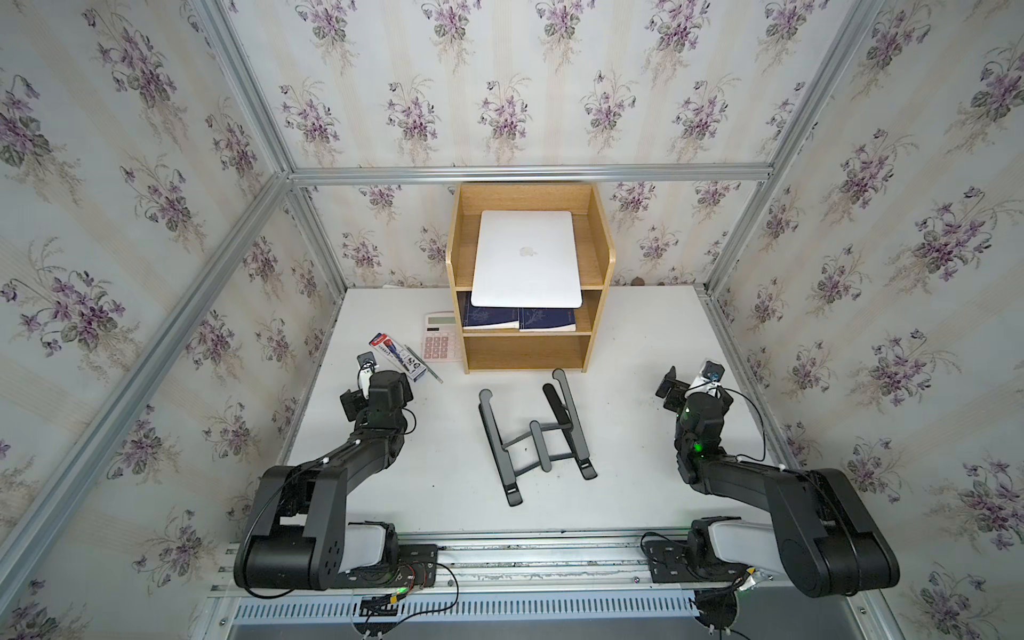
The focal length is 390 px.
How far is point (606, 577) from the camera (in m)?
0.74
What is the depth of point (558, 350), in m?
1.06
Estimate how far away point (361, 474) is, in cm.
56.3
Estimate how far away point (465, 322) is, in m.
0.91
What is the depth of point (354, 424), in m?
0.70
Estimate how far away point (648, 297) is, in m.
1.24
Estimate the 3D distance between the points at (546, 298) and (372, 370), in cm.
37.3
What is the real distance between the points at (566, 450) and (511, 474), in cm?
14.5
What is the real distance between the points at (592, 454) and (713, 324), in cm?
57.9
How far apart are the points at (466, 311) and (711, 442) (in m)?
0.57
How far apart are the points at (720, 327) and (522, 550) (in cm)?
83.8
